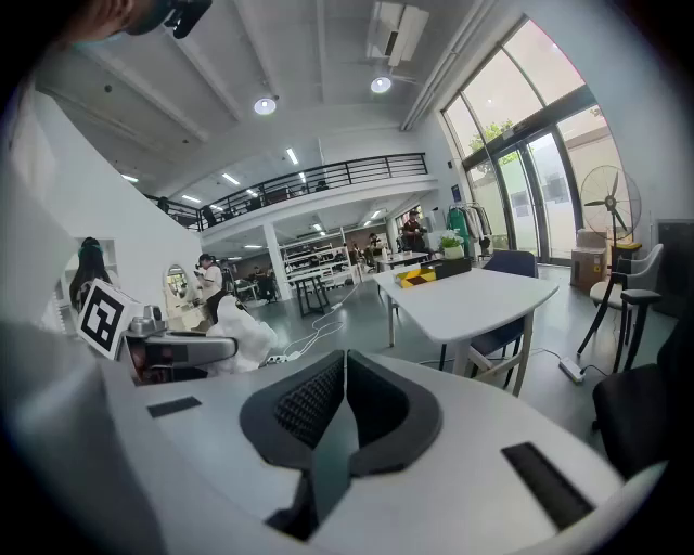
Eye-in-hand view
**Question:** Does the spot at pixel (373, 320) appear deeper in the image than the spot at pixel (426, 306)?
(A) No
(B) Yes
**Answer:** B

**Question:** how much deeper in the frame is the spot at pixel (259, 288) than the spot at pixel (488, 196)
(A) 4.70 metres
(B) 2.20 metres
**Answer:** B

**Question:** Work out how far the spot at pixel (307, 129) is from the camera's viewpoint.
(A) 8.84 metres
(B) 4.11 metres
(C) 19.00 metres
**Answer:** B

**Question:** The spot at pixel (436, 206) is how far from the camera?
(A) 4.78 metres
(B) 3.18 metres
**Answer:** A

